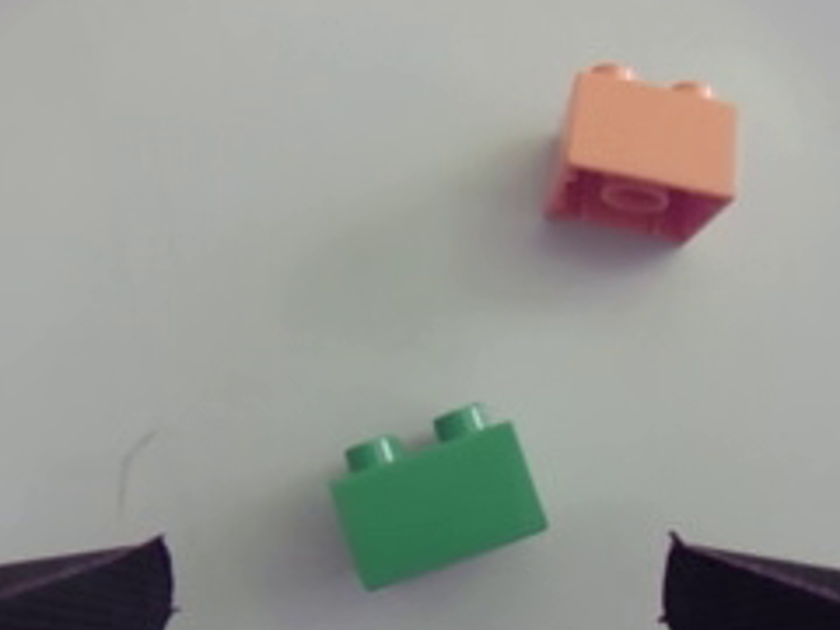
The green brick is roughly 1.9 centimetres across.
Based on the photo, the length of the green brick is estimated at 3.2 centimetres.
